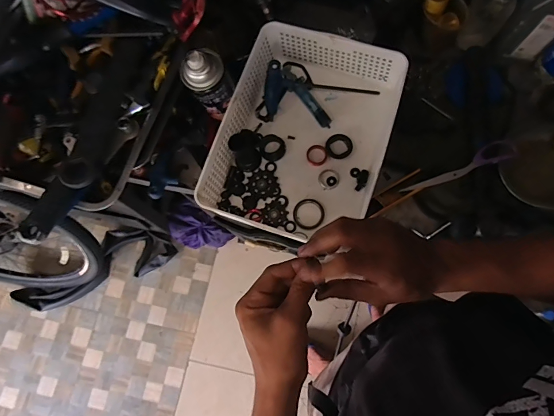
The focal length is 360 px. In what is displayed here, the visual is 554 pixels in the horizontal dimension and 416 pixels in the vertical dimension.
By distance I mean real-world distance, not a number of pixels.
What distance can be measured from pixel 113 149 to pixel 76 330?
1.21 meters

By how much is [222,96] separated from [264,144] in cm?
11.2

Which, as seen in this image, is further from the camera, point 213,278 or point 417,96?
point 213,278

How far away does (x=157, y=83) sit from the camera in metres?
0.59

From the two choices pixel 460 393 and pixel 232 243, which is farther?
pixel 232 243

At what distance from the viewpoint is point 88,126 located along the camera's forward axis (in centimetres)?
55.9

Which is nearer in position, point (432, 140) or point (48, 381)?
point (432, 140)

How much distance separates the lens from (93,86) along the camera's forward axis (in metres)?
0.58

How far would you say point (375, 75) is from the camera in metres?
0.60

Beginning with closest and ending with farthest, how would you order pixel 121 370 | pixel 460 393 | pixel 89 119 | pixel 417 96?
pixel 460 393, pixel 89 119, pixel 417 96, pixel 121 370

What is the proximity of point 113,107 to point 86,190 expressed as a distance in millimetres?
132

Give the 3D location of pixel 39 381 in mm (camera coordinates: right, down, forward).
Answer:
(-896, 661, 1436)

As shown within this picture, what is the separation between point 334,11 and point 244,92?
0.27 metres

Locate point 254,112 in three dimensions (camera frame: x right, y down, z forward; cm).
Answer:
(-3.9, -16.8, 63.4)

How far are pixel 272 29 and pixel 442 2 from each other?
0.28 meters

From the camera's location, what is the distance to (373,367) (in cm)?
42.9

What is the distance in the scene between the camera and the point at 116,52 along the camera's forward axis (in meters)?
0.60

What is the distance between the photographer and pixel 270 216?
0.59m

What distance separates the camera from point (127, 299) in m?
1.48

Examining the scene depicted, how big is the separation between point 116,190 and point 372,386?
1.451ft

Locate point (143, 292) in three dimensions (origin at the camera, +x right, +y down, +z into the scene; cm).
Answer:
(-52.9, 33.8, 147.4)

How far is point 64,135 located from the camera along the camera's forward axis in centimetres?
58.8

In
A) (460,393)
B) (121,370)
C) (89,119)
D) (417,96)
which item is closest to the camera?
(460,393)
